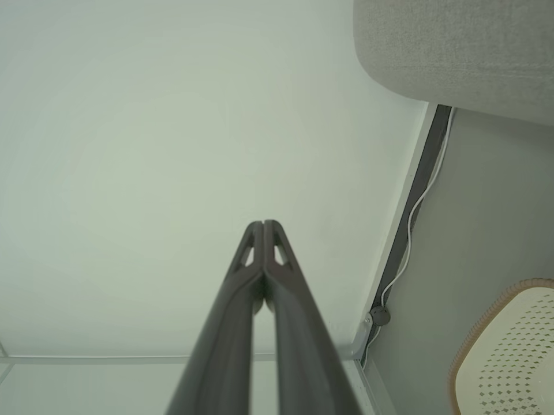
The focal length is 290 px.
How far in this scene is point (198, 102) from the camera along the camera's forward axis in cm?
57.7

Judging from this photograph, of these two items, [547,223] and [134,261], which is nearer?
[547,223]

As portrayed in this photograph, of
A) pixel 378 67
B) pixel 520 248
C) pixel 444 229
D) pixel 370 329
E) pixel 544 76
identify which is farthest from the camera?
pixel 370 329

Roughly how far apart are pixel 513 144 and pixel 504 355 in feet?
1.120

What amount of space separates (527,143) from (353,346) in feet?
2.652

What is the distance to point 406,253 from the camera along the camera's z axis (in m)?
0.821

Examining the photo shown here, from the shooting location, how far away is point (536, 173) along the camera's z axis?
18.32 inches

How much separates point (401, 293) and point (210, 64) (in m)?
0.778

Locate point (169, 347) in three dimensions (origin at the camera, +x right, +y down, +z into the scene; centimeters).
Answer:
(-36.0, 47.2, 92.9)

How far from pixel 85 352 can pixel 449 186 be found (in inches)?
46.30

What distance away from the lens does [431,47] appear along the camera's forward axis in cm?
26.2

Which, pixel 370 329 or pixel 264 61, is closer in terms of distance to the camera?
pixel 264 61

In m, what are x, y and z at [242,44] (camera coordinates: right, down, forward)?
(-0.067, -0.312, 0.535)

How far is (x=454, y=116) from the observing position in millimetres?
643

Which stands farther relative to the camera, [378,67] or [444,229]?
[444,229]

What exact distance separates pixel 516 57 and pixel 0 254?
1.035 meters

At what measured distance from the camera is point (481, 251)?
0.577 meters

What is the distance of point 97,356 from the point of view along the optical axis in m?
0.906

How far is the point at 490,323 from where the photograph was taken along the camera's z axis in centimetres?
40.8

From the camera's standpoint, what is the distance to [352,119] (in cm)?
64.8

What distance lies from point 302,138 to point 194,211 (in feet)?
1.048

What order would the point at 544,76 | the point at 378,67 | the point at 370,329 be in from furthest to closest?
the point at 370,329
the point at 378,67
the point at 544,76

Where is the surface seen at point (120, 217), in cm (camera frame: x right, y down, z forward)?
(-39.0, 2.5, 68.1)
